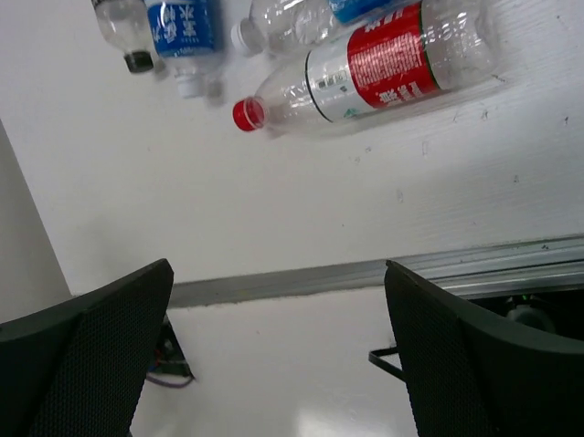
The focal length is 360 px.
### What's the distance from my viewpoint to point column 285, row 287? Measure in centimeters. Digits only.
43.5

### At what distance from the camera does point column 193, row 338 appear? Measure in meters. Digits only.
0.566

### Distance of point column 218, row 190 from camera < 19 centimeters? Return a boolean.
False

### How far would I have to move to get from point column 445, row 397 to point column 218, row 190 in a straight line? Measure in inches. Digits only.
15.6

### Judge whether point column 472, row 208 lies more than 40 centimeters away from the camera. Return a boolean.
False

